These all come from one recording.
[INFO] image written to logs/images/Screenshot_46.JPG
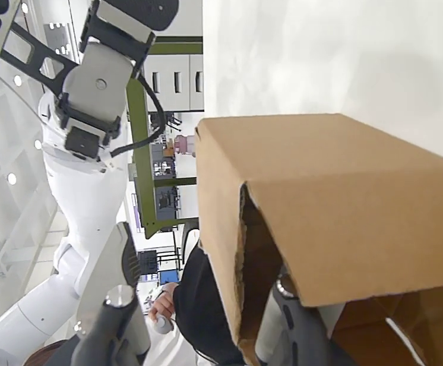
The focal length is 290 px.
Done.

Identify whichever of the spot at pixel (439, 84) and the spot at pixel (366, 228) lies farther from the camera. The spot at pixel (439, 84)
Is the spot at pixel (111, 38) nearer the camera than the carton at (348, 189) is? No
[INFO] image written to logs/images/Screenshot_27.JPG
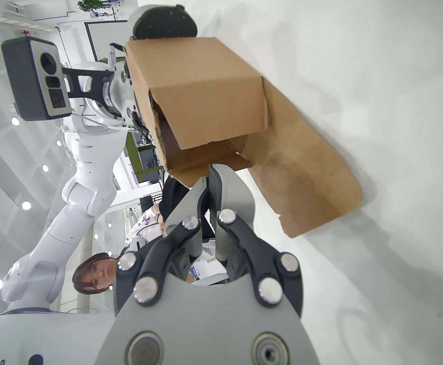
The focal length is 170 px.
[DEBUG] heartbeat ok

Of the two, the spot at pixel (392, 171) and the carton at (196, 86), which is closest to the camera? The spot at pixel (392, 171)
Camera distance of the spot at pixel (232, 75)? 10.9 centimetres
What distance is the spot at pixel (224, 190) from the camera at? 9.5 centimetres
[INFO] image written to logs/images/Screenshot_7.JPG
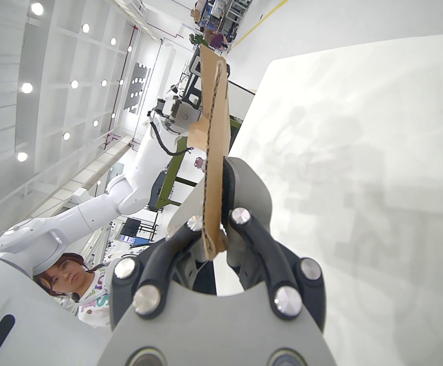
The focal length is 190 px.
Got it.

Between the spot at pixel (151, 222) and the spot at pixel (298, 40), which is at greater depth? The spot at pixel (151, 222)
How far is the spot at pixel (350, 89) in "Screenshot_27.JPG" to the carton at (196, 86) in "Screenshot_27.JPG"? 7.9 centimetres
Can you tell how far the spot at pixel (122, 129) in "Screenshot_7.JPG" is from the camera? 618.7 centimetres
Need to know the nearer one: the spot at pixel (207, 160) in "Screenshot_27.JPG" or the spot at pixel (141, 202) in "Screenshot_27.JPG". The spot at pixel (207, 160) in "Screenshot_27.JPG"
